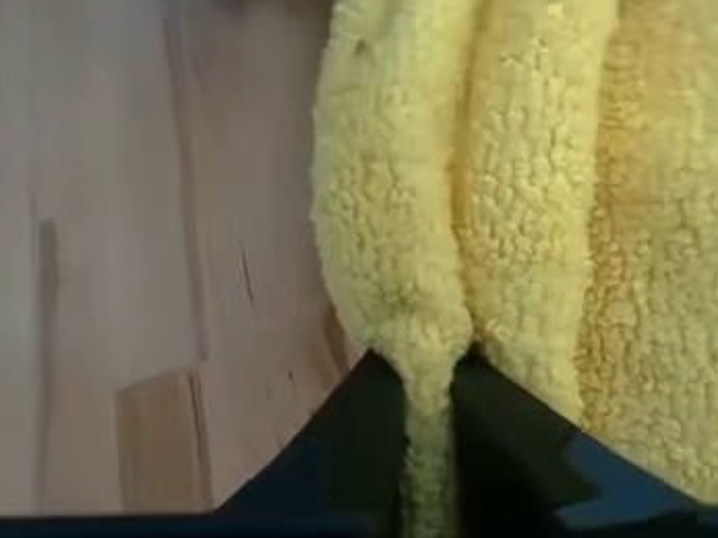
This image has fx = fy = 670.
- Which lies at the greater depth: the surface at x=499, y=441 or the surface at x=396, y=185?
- The surface at x=396, y=185.
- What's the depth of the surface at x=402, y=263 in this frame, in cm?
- 10.2 cm.
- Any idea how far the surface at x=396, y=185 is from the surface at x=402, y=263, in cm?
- 1.3 cm.
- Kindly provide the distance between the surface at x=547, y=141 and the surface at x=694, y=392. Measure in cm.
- 4.3 cm.
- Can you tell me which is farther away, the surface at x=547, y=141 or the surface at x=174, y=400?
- The surface at x=174, y=400.
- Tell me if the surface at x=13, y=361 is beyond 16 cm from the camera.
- Yes.
